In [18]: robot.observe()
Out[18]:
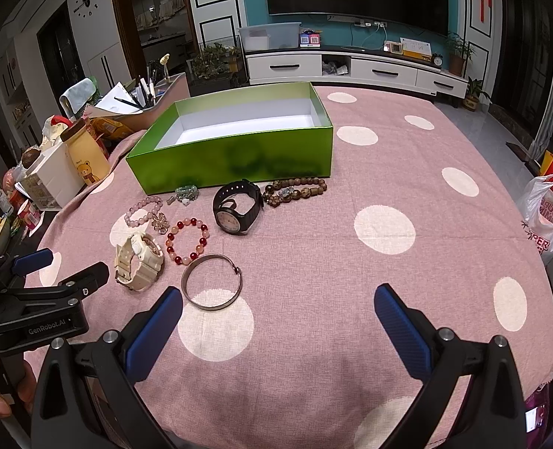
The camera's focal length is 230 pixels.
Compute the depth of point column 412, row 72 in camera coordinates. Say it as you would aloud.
One hundred thirty-four centimetres

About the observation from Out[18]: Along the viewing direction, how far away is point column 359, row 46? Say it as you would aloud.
One hundred fifty centimetres

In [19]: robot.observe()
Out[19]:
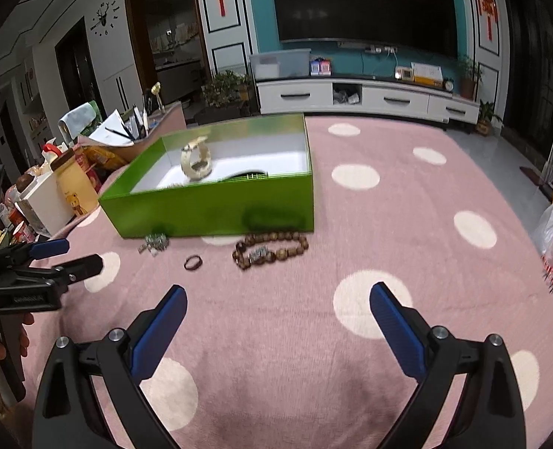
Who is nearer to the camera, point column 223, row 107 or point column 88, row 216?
Point column 88, row 216

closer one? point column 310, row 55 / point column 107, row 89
Point column 310, row 55

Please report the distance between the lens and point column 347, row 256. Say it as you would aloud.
Twenty-two centimetres

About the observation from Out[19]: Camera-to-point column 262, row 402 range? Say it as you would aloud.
Thirteen centimetres

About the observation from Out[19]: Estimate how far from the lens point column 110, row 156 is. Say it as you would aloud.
Forty-two centimetres

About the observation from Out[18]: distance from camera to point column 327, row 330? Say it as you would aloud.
Seventeen centimetres

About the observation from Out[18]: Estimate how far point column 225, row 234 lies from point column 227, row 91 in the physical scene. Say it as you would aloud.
Twenty-nine centimetres

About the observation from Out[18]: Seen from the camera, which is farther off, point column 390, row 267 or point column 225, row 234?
Point column 225, row 234

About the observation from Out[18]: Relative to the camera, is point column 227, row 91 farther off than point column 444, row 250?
Yes

